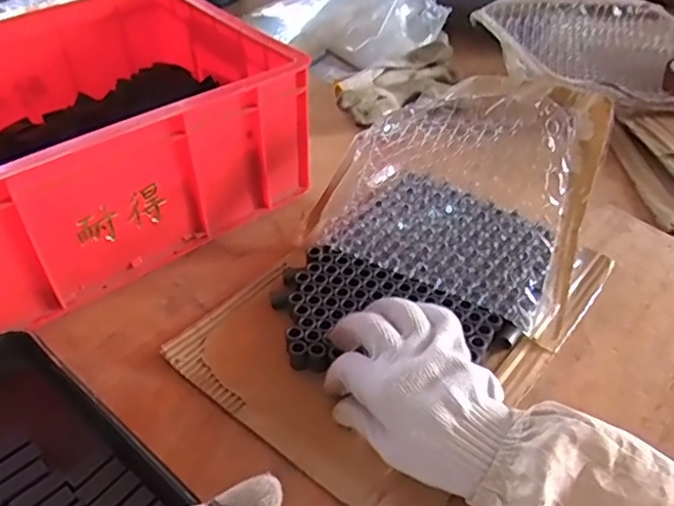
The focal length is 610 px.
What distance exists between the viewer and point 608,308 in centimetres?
51.7

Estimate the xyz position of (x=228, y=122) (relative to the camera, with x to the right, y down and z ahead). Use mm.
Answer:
(-93, -112, 524)

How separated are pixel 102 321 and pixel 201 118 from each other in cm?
19.0

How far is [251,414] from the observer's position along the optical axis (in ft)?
1.429

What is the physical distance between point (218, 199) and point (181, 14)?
26.0cm

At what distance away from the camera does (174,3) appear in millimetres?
694

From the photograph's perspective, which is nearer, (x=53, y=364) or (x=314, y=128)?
(x=53, y=364)

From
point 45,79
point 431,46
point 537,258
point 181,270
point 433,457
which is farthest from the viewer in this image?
point 431,46

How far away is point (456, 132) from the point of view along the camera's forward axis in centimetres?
49.1

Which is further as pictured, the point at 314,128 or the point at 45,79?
the point at 314,128

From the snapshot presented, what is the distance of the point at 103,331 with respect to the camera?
503 mm

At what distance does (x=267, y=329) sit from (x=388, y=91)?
0.416 meters

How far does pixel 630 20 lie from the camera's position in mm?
1000

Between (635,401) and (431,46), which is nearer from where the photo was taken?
(635,401)

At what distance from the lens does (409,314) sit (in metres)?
0.410

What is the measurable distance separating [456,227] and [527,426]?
0.178m

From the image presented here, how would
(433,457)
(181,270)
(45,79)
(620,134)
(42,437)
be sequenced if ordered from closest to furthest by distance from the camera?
(433,457) < (42,437) < (181,270) < (45,79) < (620,134)

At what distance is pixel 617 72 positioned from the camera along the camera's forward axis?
90.9 cm

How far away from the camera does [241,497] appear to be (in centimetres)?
30.3

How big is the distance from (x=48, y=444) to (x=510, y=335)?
1.111 ft

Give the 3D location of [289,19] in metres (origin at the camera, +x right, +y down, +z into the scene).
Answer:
(-0.088, -0.428, 1.119)

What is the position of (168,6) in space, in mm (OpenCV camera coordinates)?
(-195, -285, 706)

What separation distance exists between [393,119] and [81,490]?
38.0 centimetres
